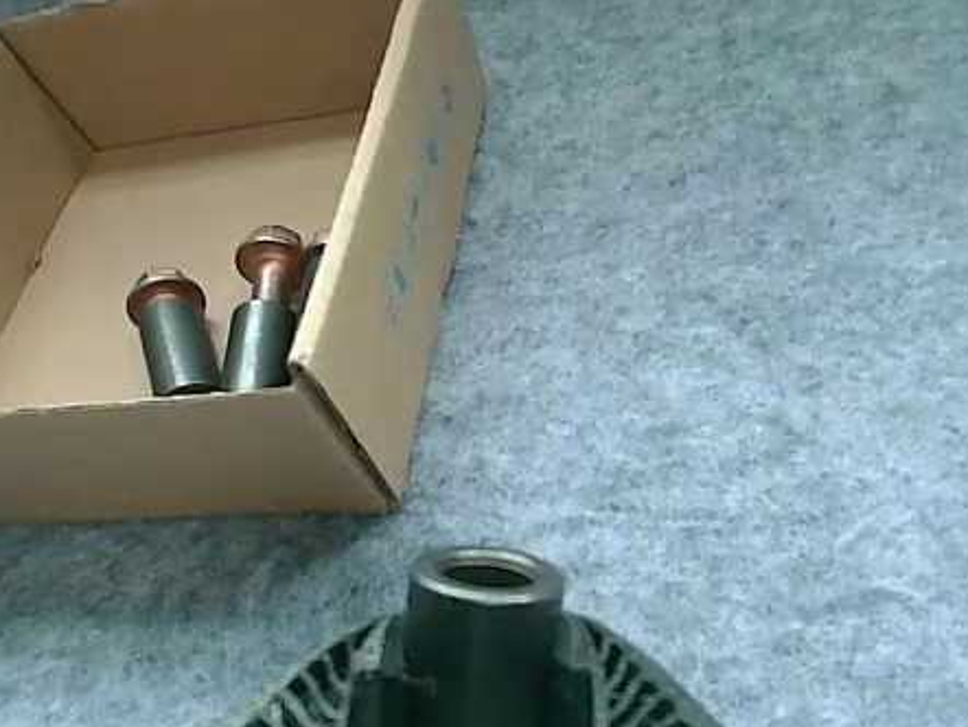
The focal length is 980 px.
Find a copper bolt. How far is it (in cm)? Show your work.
Position in the image: (272, 250)
Edge pixels: (268, 226), (268, 298)
Span in pixels = 298 − 226 = 72 px
Real span ≈ 2.0 cm
Depth = focal length × real span ÷ span in pixels = 980 × 2.0 ÷ 72 = 27.2 cm
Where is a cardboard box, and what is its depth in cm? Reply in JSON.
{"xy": [110, 136], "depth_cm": 33.8}
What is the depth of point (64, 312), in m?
0.301
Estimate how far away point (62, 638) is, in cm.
23.5
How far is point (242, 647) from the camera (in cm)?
22.0
